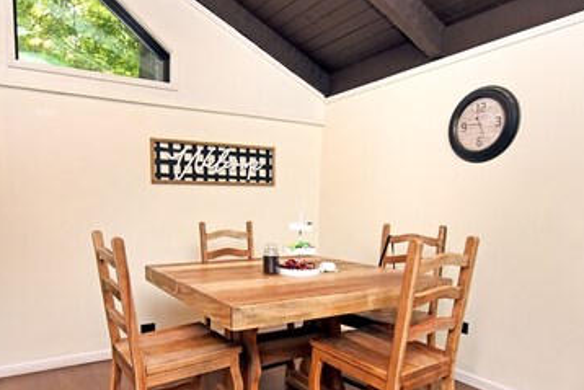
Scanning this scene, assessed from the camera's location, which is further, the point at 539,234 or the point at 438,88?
the point at 438,88

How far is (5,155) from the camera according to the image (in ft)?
8.67

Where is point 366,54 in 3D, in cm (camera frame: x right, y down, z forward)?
(59, -112, 377)

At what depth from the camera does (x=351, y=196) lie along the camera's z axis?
382 centimetres

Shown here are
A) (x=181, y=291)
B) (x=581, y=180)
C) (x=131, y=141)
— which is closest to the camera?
(x=181, y=291)

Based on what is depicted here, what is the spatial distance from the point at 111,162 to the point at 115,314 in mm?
1539

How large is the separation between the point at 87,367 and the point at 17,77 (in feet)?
6.55

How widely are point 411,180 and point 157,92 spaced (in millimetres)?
2007

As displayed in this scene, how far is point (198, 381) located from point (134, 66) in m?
2.35

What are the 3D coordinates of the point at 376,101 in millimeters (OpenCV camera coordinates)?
(656, -717, 3650)

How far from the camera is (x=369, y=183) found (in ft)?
12.0

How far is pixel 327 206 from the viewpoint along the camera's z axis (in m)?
4.07

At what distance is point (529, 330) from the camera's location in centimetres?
259

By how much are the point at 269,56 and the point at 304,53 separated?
1.23 feet

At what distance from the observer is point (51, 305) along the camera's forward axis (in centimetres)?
277

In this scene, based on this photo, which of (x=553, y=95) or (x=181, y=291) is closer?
(x=181, y=291)

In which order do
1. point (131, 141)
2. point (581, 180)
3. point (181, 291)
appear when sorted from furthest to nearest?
point (131, 141) > point (581, 180) > point (181, 291)

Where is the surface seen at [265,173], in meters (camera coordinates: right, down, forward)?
(-0.25, -0.16, 3.78)

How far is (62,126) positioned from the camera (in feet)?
9.32

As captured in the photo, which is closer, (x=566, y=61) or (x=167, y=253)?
(x=566, y=61)

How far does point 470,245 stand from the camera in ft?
6.04

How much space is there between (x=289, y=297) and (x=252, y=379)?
27.1 inches

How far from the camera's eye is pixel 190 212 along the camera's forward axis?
3356mm
